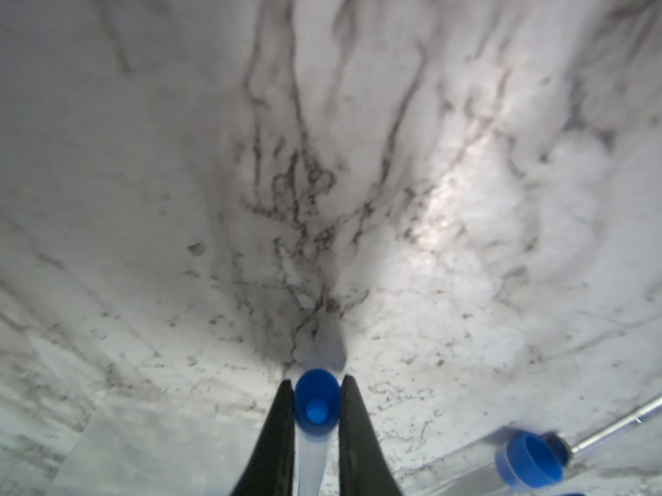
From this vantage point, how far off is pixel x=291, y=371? Approximately 10.5 cm
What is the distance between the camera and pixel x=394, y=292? Approximately 7.6 cm
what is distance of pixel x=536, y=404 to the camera Approximately 10.8 cm
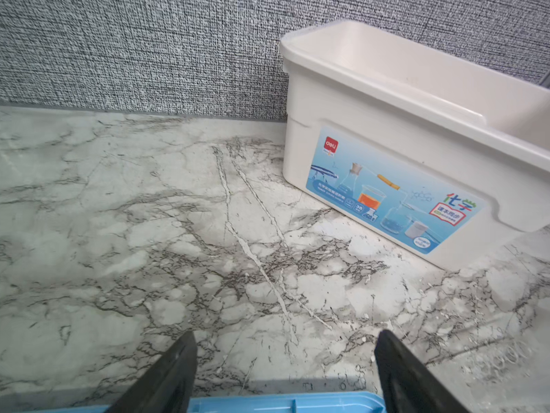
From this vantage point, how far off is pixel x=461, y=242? Approximately 25.3 cm
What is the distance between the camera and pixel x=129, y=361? Approximately 19.6 cm
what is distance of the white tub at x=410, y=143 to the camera Approximately 22.0 cm
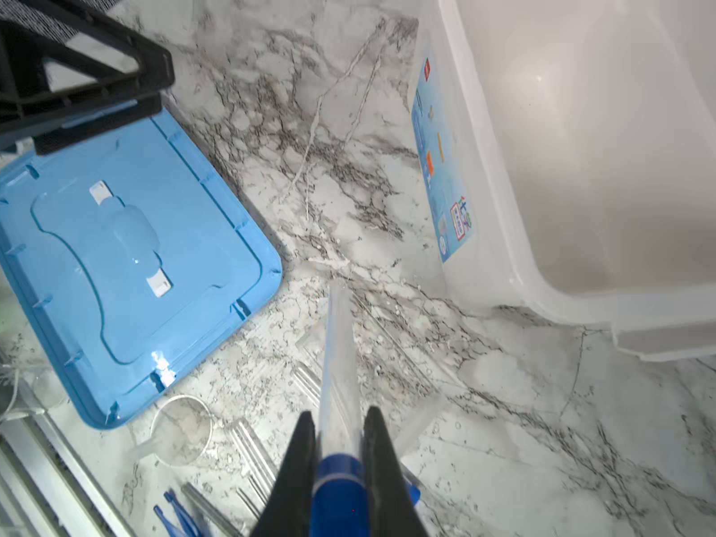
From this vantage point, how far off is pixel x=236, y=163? Approximately 36.5 cm
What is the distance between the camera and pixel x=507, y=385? Approximately 32.7 cm
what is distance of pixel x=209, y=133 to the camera Approximately 37.2 cm
